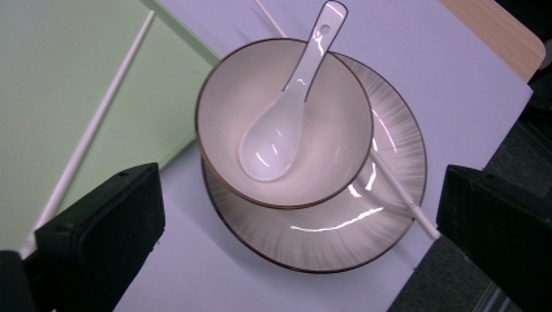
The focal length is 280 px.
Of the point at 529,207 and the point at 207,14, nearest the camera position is the point at 529,207.
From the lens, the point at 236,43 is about 270 mm away.
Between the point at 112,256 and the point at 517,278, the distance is 92 mm.
